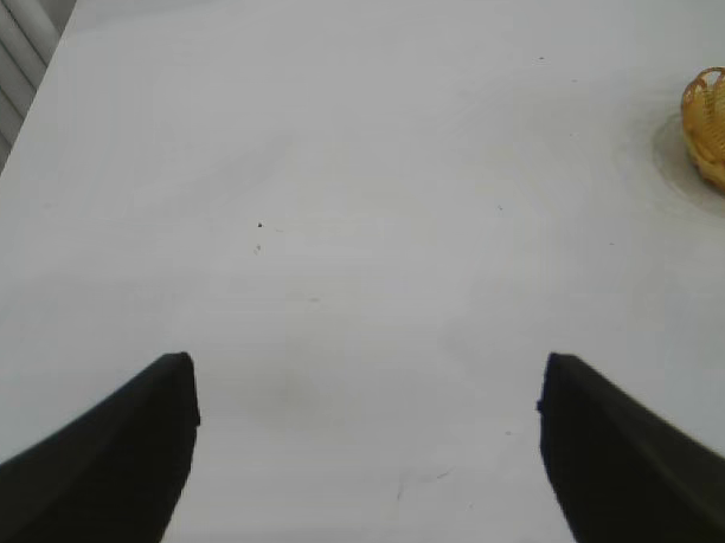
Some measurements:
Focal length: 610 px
Between pixel column 270, row 306 and pixel column 335, row 95, which is further from where the shot was taken?

pixel column 335, row 95

From the camera, how far is pixel column 627, row 363?

roughly 36.9 centimeters

the depth at pixel column 377, row 182?

roughly 45.5 centimeters

Pixel column 57, row 452 — depth?

roughly 8.4 centimeters

